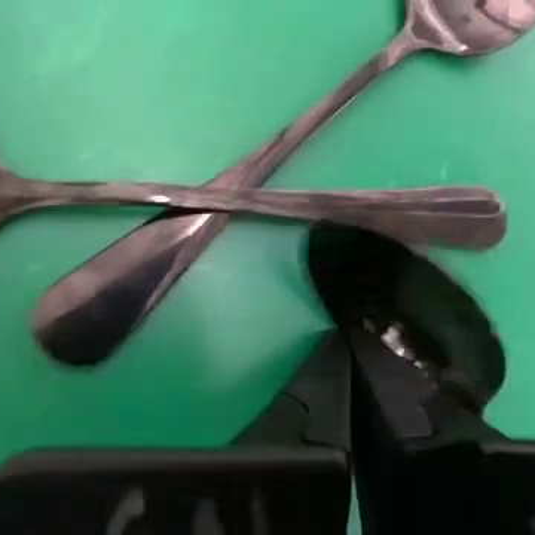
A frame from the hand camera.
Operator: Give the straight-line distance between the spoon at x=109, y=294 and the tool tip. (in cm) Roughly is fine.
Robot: 5
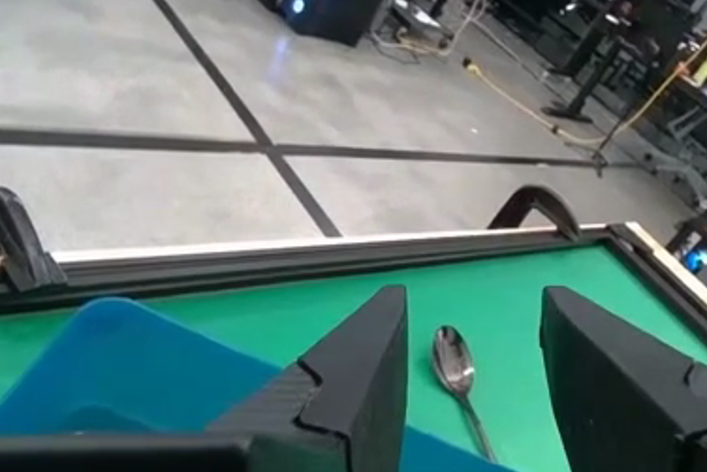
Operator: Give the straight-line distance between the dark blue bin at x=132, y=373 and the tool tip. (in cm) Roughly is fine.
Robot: 25
